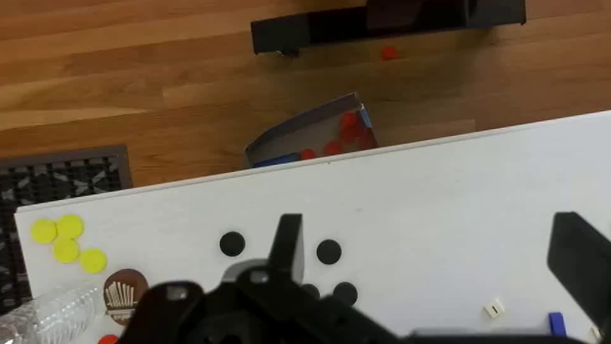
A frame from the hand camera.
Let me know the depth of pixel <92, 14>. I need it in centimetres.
approx. 126.9 centimetres
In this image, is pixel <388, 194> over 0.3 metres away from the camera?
yes
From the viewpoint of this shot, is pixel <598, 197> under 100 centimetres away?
yes
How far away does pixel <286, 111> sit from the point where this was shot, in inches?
approx. 47.7 inches
